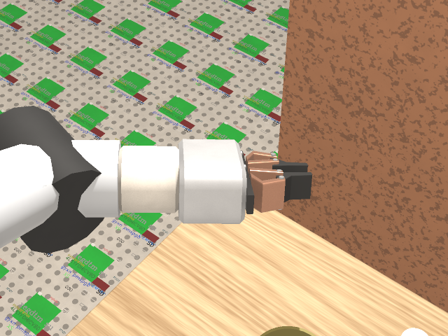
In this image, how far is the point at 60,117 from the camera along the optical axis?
8.063 feet

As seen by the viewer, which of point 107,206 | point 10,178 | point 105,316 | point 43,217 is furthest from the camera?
point 105,316

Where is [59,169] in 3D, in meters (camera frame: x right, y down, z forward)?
(-0.136, 0.001, 0.643)

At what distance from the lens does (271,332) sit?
0.789 m

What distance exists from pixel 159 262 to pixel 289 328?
0.226 m

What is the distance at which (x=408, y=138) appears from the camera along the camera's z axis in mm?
987

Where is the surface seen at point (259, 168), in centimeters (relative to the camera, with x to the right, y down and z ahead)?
(3.2, 0.0, 69.7)

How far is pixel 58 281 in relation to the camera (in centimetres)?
205.7

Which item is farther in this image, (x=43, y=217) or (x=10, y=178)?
(x=43, y=217)

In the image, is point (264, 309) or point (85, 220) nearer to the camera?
point (85, 220)

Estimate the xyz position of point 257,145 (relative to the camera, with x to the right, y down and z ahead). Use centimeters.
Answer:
(10.4, -6.9, 237.8)

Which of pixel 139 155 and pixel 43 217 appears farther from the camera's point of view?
pixel 139 155

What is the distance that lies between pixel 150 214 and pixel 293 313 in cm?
132.5

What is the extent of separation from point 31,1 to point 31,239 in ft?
7.730

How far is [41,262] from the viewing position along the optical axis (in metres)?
2.095

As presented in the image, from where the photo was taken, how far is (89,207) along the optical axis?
2.212 ft

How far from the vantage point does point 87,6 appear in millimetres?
2830

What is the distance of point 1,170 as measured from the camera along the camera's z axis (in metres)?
0.572

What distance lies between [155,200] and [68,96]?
6.273 ft

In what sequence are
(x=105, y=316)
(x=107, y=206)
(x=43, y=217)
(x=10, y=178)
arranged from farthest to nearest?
(x=105, y=316) → (x=107, y=206) → (x=43, y=217) → (x=10, y=178)

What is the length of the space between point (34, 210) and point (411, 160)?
0.565 m

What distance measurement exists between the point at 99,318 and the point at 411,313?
0.365 metres

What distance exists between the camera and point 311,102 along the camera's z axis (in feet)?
3.488
